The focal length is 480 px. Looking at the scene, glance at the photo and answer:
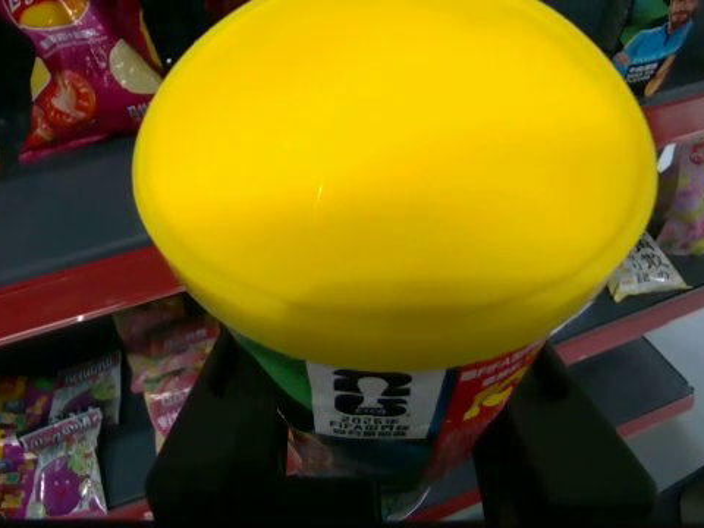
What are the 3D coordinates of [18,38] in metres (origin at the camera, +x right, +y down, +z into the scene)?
(-0.344, -0.232, 0.477)

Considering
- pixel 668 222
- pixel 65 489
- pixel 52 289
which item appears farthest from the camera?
pixel 668 222

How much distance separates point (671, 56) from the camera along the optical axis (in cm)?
42.3

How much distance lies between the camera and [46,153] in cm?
44.4

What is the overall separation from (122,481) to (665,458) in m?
1.228

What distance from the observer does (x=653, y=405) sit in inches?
44.85

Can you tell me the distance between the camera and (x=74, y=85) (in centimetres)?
41.0

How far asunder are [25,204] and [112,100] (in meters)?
0.118

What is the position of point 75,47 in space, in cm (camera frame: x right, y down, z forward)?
(-23.8, -18.6, 40.1)

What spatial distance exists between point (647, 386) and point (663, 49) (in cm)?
100.3

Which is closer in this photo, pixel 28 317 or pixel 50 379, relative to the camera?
pixel 28 317

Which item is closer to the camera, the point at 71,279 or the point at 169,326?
the point at 71,279

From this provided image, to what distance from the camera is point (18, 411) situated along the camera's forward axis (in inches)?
27.19

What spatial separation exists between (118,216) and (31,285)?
7.8cm

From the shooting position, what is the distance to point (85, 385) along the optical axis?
2.314 feet

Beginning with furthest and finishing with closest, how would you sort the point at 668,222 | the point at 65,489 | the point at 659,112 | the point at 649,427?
the point at 649,427 > the point at 668,222 > the point at 65,489 > the point at 659,112

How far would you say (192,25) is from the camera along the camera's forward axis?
0.501 metres

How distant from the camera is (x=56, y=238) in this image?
1.148 feet

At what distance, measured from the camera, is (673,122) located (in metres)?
0.454

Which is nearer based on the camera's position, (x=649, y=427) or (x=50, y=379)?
(x=50, y=379)

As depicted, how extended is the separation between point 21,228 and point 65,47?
162 mm

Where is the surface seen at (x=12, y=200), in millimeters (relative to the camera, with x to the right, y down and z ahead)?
(-290, -54, 394)

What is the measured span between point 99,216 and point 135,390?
0.417 m
